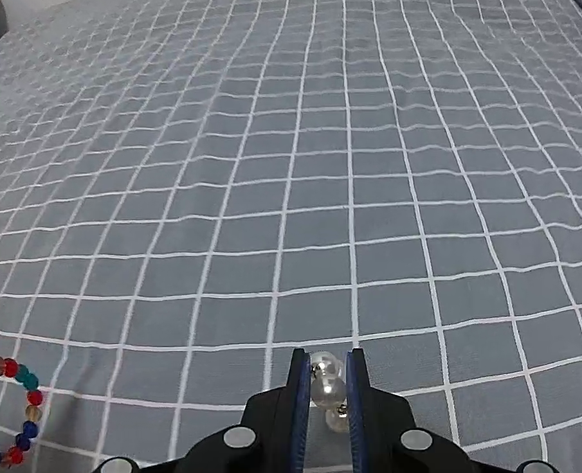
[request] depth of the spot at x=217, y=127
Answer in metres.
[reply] 0.387 m
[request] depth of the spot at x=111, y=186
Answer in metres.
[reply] 0.345 m
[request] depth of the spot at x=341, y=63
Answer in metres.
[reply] 0.456 m
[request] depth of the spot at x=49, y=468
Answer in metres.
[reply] 0.176 m
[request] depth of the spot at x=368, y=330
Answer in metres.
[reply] 0.219 m
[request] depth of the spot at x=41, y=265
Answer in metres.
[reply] 0.289 m
